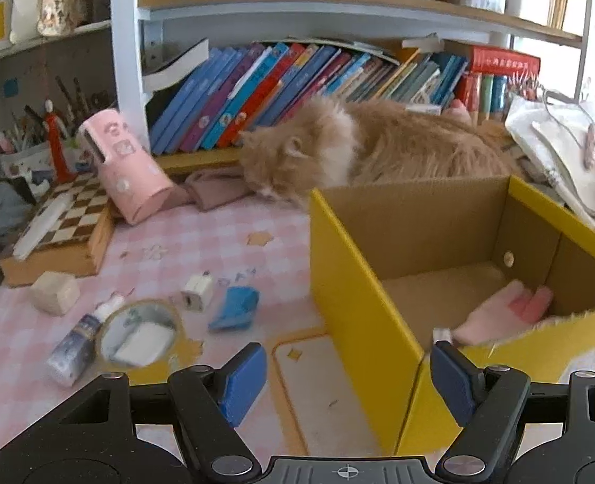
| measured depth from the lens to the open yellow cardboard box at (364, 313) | 25.3 centimetres |
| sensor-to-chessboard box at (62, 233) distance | 45.0 centimetres |
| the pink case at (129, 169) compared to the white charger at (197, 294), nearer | the white charger |
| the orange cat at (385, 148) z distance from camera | 53.2 centimetres |
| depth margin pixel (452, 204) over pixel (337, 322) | 7.2 centimetres |
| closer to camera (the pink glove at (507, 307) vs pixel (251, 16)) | the pink glove at (507, 307) |
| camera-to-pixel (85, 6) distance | 54.1 centimetres |
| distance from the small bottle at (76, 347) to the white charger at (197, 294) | 13.3 centimetres |
